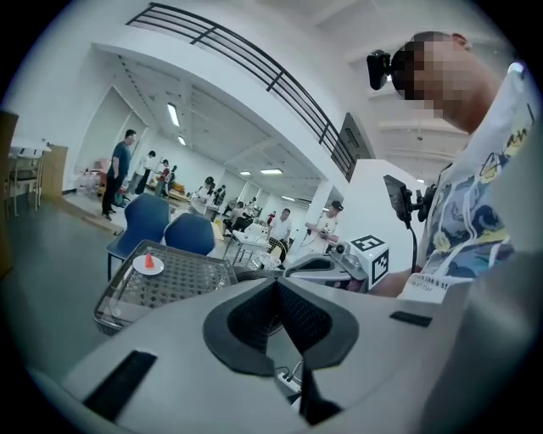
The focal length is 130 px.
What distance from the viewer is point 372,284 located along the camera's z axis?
0.630 feet

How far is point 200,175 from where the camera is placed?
17.450 feet

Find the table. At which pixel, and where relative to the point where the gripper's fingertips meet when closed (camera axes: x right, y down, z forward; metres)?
[183, 286], offset (-0.443, 0.299, 0.389)

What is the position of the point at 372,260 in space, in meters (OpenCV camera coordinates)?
(0.173, 0.081, 0.186)

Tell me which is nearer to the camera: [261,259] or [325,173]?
[261,259]

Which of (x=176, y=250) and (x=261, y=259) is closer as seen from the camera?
(x=176, y=250)

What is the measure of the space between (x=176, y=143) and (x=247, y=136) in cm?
409.8

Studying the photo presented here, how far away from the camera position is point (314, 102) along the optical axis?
2.16m

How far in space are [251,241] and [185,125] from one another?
4.34 metres

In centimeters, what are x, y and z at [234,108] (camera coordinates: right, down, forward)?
(-72.4, -198.9, 192.9)

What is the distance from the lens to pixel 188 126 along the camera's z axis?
3.26 metres

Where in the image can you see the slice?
(149,261)

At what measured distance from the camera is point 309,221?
2.91 m

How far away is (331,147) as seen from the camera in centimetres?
286.9

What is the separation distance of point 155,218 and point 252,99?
6.418 feet

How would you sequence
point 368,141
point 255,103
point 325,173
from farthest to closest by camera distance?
point 368,141, point 325,173, point 255,103

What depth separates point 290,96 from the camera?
1906 millimetres

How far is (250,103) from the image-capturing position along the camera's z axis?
4.916 ft

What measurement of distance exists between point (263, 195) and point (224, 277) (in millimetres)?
5165
